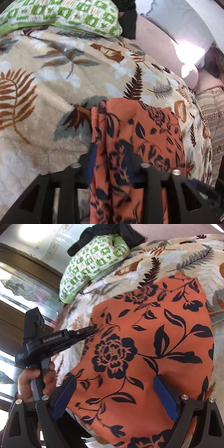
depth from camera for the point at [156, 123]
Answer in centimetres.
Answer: 20.4
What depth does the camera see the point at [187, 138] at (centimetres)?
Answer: 34.5
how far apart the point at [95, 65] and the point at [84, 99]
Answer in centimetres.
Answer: 12.0
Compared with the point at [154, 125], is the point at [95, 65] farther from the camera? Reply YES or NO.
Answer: YES
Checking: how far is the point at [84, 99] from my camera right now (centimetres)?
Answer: 19.6
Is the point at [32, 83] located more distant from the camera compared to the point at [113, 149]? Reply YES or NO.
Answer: YES
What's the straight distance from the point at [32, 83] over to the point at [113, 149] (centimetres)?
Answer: 18.0
